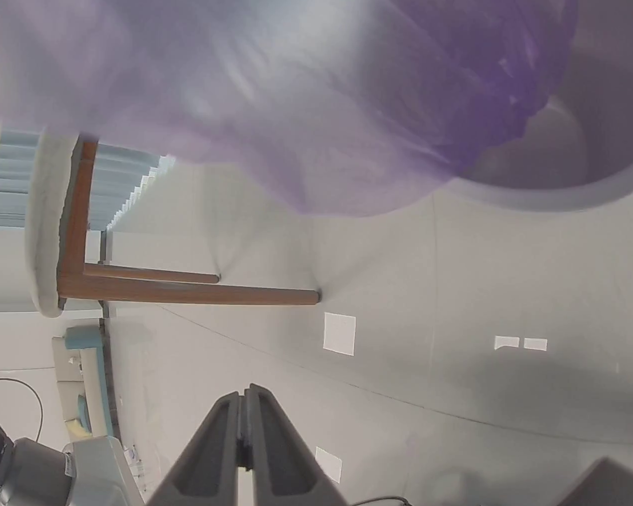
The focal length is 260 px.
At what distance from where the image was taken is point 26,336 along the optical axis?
6.154 ft

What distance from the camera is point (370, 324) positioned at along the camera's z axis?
1.394 feet

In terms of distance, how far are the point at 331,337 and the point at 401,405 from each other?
6.68 inches

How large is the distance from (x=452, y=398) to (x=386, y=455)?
154 mm

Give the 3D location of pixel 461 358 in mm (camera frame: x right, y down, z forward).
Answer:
(201, 135, 324)

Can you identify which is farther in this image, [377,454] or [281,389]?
[281,389]

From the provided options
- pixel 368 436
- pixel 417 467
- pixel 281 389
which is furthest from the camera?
pixel 281 389

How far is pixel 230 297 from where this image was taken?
343mm

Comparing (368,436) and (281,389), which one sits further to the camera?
(281,389)

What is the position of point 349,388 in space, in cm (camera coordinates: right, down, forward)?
(6.7, 23.5, 43.0)

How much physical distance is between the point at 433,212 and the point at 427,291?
0.111 m

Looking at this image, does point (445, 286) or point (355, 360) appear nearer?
point (445, 286)

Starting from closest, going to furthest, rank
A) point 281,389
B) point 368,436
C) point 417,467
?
1. point 417,467
2. point 368,436
3. point 281,389

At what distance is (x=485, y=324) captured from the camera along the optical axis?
0.311 metres

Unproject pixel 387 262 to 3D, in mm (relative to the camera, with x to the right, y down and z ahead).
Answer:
(115, 14, 421)

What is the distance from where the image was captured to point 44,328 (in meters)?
2.081

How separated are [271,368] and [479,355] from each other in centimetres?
42.9

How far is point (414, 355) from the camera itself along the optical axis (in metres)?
0.368

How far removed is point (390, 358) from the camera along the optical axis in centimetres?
39.2

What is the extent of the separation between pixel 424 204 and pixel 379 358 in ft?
0.801

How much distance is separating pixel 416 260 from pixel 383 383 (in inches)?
7.74

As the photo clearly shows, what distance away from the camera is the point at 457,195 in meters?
0.346

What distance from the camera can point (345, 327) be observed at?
0.456 m
